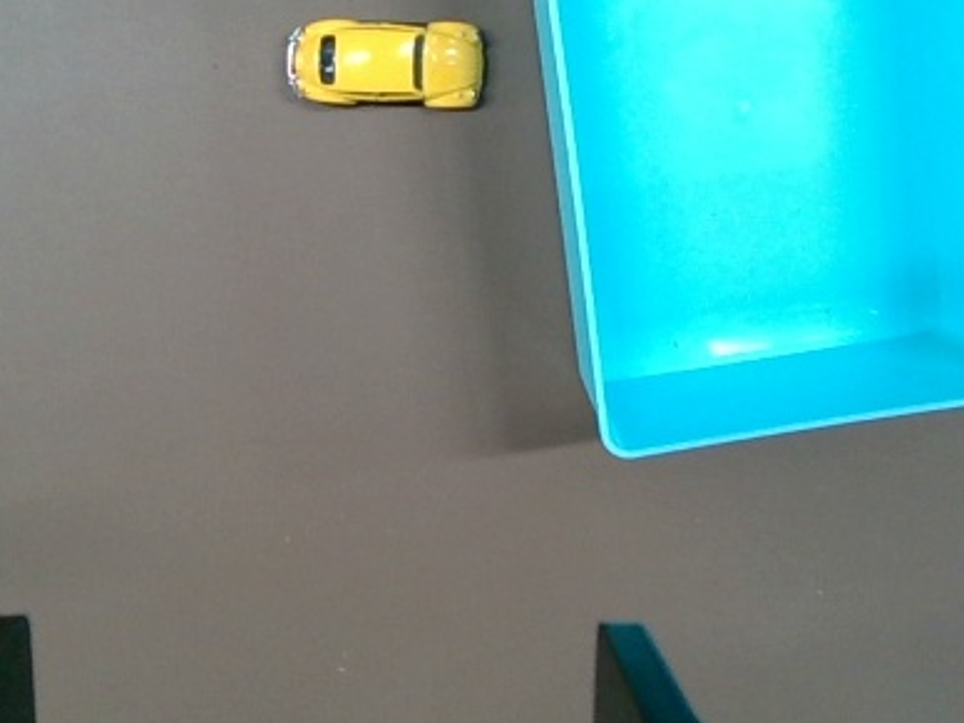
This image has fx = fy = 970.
[request] Where in the image do you see the car, and how far from the camera (in millimeters)?
[reply] <386, 60>, 526 mm
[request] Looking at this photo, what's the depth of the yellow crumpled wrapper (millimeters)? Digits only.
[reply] Not visible.
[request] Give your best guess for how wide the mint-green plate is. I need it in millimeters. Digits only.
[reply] Can't see any mint-green plate.
